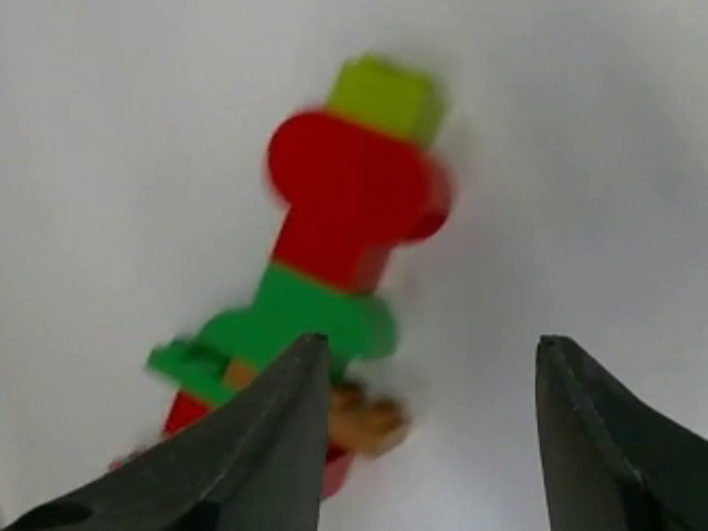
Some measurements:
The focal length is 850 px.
The camera is separated from the yellow-green lego at <380, 96> by 29.1 cm.
The yellow-green lego at <380, 96> is roughly 2.3 cm across.
The longest side of the yellow-green lego at <380, 96> is approximately 3.9 cm.
